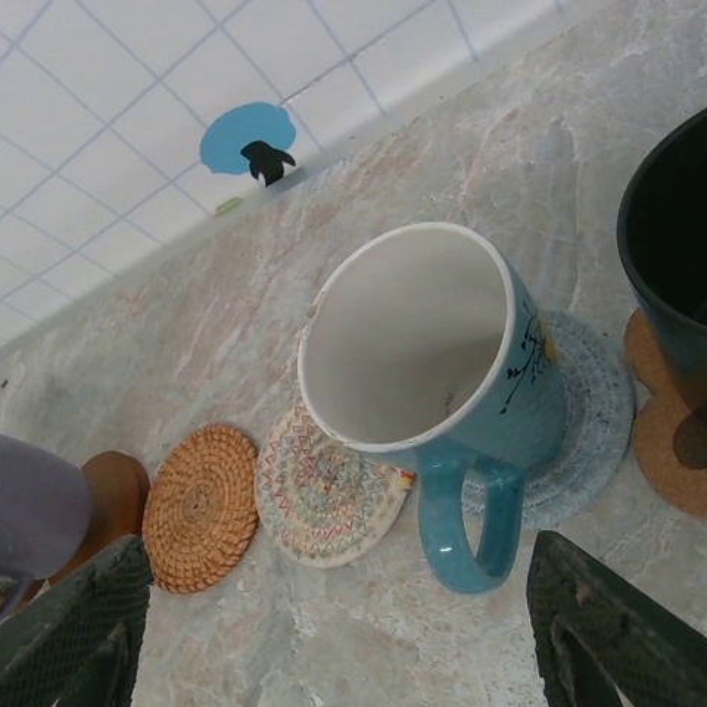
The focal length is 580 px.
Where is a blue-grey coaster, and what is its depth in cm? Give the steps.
Location: (586, 427)
Edges: (571, 516), (593, 332)
Apparent size = sqrt((593 - 571)^2 + (516 - 332)^2) = 185 px
Actual size: about 8.2 cm
Distance from the camera = focal length * actual size / apparent size = 580 * 8.2 / 185 = 25.7 cm
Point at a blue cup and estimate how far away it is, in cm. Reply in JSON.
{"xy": [439, 368], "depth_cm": 26.4}
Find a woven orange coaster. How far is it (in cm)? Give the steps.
Location: (202, 508)
Edges: (198, 429), (201, 590)
Apparent size = sqrt((201 - 198)^2 + (590 - 429)^2) = 161 px
Actual size: about 10.7 cm
Distance from the camera = focal length * actual size / apparent size = 580 * 10.7 / 161 = 38.5 cm
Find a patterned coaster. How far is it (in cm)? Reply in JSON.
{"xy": [324, 489], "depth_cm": 31.3}
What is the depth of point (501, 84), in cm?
36.6
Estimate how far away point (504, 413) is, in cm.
17.5
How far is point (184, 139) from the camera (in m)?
0.479
